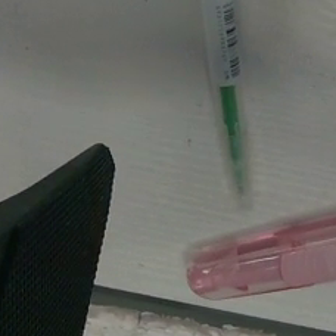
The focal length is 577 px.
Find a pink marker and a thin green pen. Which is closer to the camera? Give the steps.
Pink marker: pixel (274, 270), depth ≈ 21.8 cm
Thin green pen: pixel (217, 1), depth ≈ 17.7 cm
Depths: 17.7 < 21.8
Closer to the camera: thin green pen
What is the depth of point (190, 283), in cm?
22.2
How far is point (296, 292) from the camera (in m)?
0.234
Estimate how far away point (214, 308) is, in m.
0.236
